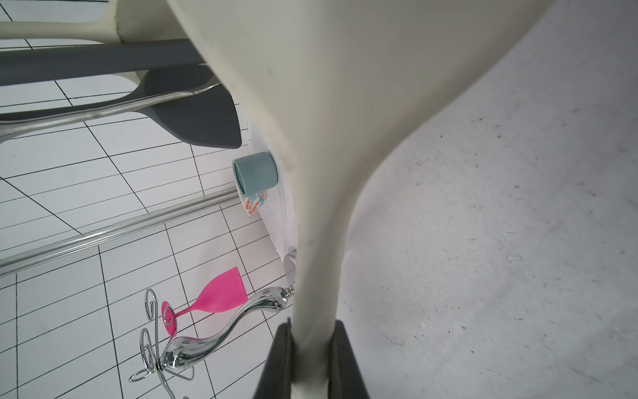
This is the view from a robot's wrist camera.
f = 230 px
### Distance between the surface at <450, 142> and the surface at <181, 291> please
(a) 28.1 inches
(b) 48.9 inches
(a)

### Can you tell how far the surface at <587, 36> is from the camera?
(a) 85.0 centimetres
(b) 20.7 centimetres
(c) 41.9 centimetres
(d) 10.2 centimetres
(d)

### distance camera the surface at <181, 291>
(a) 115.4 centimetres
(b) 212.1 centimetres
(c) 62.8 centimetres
(c)

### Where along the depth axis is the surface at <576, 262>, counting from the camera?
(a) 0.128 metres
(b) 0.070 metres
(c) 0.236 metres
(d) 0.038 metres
(a)

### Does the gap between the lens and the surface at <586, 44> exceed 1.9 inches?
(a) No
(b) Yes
(b)

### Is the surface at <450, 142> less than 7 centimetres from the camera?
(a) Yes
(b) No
(b)

